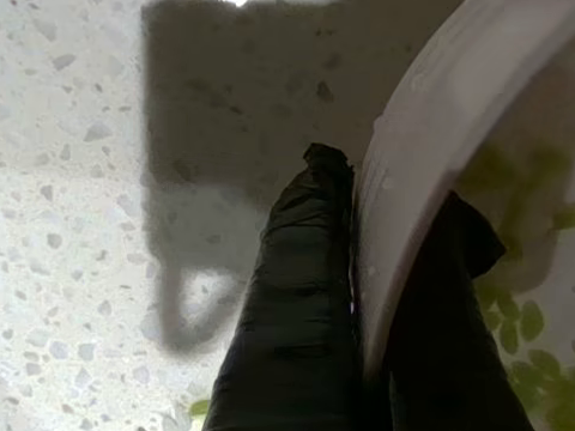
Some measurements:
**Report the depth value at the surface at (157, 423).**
18.4 centimetres

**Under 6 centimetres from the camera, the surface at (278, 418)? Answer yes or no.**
No

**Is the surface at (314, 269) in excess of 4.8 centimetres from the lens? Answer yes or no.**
Yes

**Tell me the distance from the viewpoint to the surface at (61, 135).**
15.6 centimetres

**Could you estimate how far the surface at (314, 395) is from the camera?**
8.7 centimetres

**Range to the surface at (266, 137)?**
15.4 centimetres

